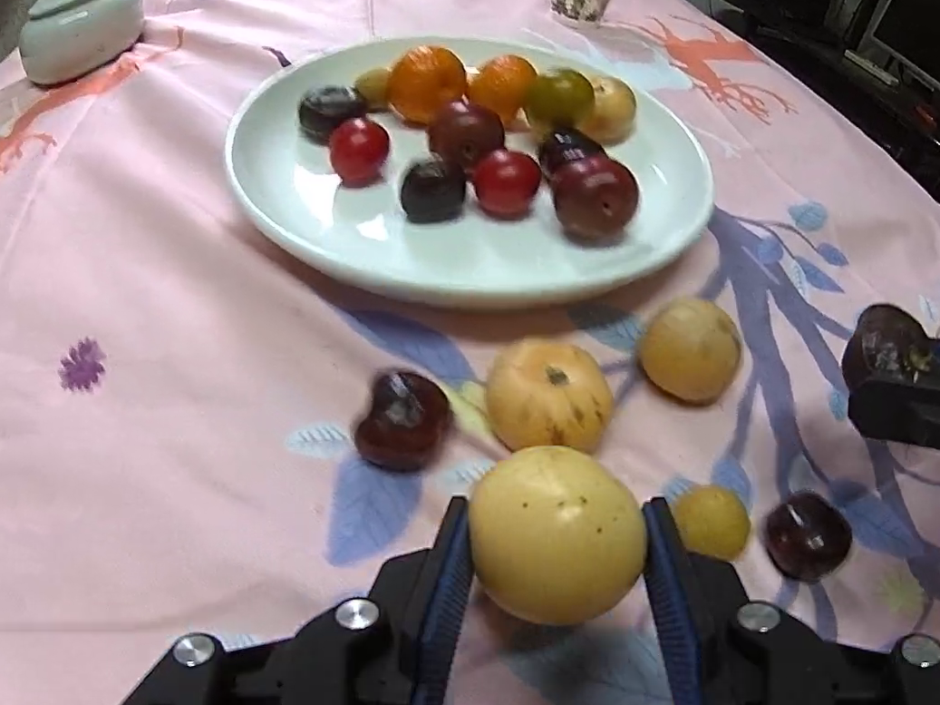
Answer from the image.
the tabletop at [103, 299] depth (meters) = 0.19
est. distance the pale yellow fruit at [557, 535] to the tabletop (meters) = 0.23
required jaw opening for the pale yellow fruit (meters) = 0.03
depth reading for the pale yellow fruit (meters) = 0.10
